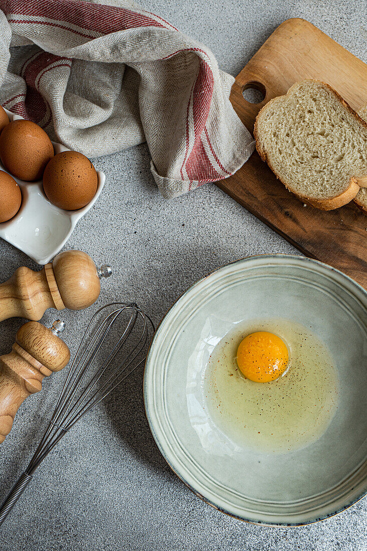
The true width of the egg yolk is 4.0 cm.
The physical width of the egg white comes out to 10.6 cm.
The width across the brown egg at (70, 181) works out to 4.5 cm.
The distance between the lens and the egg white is 41.7 cm.
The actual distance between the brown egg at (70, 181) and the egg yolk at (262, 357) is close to 19.9 cm.
